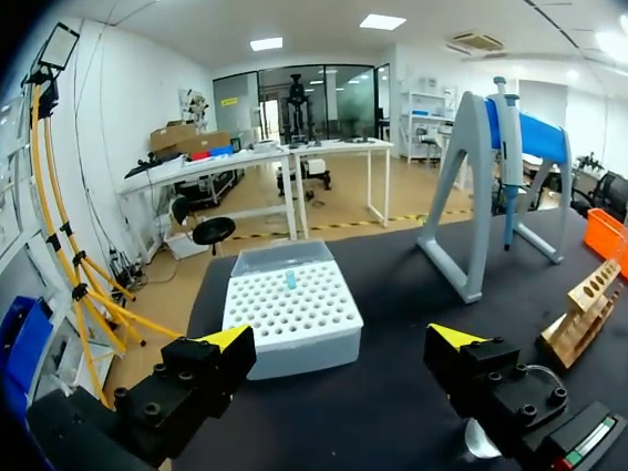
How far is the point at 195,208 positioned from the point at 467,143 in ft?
10.635

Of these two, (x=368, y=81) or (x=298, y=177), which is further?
(x=368, y=81)

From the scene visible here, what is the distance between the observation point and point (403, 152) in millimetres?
4333

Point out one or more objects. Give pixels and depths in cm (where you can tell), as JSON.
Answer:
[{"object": "pipette", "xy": [506, 153], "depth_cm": 20.0}, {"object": "orange bin", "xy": [615, 247]}, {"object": "tip box", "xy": [295, 314], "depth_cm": 20.9}]

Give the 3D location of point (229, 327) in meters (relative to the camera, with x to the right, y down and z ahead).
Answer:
(-0.081, 0.085, 0.200)

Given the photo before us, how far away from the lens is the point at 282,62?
439.6 cm

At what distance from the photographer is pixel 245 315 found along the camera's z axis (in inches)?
8.27

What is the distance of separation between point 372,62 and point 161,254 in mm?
5825

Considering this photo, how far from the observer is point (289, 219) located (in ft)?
6.248

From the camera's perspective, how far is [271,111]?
5044 millimetres

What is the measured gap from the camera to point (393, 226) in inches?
80.31

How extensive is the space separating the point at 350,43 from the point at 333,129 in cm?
220.6

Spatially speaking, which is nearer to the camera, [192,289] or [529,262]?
[529,262]

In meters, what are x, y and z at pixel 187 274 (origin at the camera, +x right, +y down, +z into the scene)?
(-1.020, 0.299, 1.679)

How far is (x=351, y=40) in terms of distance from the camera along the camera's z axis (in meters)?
3.445

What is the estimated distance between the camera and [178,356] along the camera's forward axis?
0.226 ft

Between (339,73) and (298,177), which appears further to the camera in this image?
(339,73)

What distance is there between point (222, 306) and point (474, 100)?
1.420 ft
